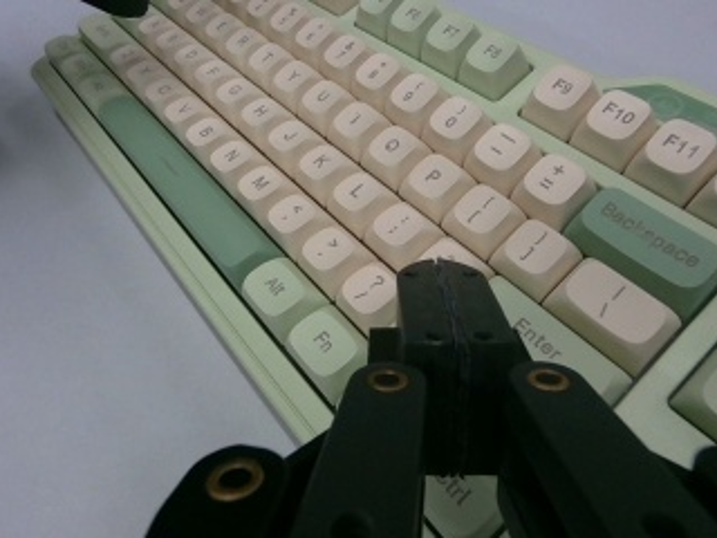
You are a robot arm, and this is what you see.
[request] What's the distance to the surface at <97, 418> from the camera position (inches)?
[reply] 6.5 inches
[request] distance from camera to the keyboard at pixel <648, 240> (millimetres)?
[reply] 114 millimetres
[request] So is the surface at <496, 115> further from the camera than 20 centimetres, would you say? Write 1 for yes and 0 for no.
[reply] 0
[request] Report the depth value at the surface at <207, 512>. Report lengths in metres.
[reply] 0.050 metres
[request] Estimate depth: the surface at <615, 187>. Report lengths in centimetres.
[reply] 12.2 centimetres
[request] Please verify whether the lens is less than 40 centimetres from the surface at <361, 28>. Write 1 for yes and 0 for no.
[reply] 1
